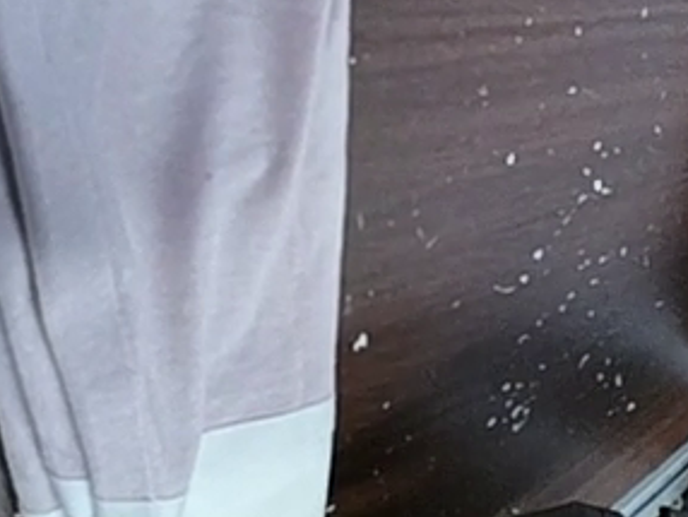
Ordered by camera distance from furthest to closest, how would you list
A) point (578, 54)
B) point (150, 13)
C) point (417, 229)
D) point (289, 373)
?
point (578, 54) → point (417, 229) → point (289, 373) → point (150, 13)

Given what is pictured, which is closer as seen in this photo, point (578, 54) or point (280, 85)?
point (280, 85)

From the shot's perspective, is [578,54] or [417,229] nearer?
[417,229]

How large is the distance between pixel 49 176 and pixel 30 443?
0.056 m

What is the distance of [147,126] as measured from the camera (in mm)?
140

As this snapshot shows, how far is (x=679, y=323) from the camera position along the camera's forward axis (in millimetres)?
392

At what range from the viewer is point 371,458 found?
237mm

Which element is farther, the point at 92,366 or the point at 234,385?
the point at 234,385

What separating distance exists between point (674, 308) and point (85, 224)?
326mm

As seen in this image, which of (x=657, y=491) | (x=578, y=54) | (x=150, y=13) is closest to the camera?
(x=150, y=13)

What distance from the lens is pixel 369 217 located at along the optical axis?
0.203 m

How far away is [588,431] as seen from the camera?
34.9cm

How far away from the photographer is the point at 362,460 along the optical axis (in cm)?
23.4

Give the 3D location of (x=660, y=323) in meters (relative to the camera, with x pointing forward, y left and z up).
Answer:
(0.372, -0.153, -0.032)

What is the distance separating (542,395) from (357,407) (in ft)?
0.354

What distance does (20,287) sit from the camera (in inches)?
5.12

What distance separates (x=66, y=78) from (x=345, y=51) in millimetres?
65

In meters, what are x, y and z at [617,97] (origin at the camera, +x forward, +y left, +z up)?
(0.277, -0.099, 0.056)

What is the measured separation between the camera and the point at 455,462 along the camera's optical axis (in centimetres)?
27.2

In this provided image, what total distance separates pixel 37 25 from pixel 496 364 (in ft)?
0.643

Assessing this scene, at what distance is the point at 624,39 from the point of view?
0.886 ft

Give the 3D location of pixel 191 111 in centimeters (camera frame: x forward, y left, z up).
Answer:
(14.4, 2.8, 2.7)

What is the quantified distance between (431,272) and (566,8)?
94 mm
